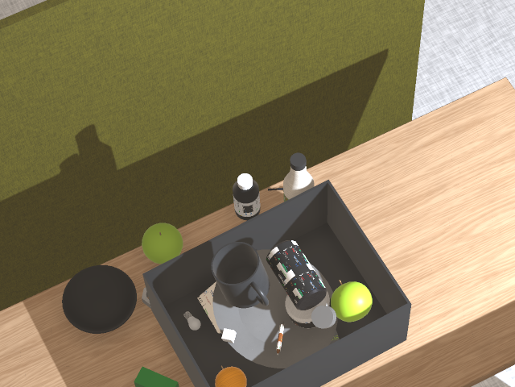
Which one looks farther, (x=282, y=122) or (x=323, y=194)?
(x=282, y=122)

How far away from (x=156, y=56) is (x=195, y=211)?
0.724m

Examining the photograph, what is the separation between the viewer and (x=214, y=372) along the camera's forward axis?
2.766m

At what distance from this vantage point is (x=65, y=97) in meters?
2.983

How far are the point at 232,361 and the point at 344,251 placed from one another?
0.318m

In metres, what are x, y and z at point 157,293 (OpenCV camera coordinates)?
(-0.192, 0.192, 2.774)

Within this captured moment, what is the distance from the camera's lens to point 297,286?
2.654 meters

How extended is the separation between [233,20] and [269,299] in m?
0.642

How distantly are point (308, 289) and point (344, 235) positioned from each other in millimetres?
219

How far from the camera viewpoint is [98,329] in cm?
280.5

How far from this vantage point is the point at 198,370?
2591 millimetres

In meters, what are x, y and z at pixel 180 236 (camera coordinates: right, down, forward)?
(-0.152, 0.085, 2.851)

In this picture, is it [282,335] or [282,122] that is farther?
[282,122]

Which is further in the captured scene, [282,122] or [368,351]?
[282,122]

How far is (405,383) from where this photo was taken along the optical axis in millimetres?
2744

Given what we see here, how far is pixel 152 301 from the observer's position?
275.0 centimetres

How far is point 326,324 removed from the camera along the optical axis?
2.657 m
